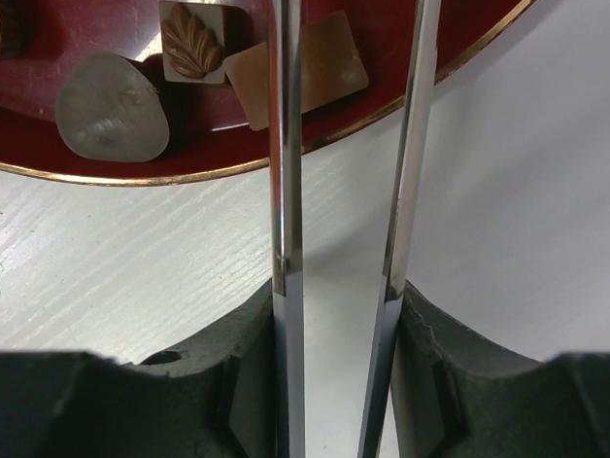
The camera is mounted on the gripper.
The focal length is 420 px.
[request] Range to point (594, 105)? Give it in centimeters. Answer in a sentence.
[reply] Relative to the camera, point (594, 105) sits at a depth of 12.5 centimetres.
[request] If I'm looking through this camera, how far away is point (303, 119)? Give it in centimeters. Answer in a sentence.
[reply] From where the picture was taken, point (303, 119) is about 12.5 centimetres away.
[request] Estimate depth: point (208, 301). Give it in centimeters. Answer in a sentence.
[reply] By my estimate, point (208, 301) is 17.1 centimetres from the camera.
[request] how far away is point (495, 185) from the camera in this shot
Give it in centimeters. Answer in a sentence.
[reply] Looking through the camera, point (495, 185) is about 13.9 centimetres away.
[request] Need to know the nearer one: point (16, 335) or point (194, 226). Answer in a sentence.
[reply] Of point (16, 335) and point (194, 226), the camera is closer to point (194, 226).
[request] What is the distance between the camera and point (114, 50)? Give it in centimeters. Answer in a sentence.
[reply] The camera is separated from point (114, 50) by 13.6 centimetres.
[request] What's the 3D distance point (114, 50) to point (303, 119)? Give it in centimeters. Answer in a sentence.
[reply] A string stretched from point (114, 50) to point (303, 119) would measure 6.4 centimetres.
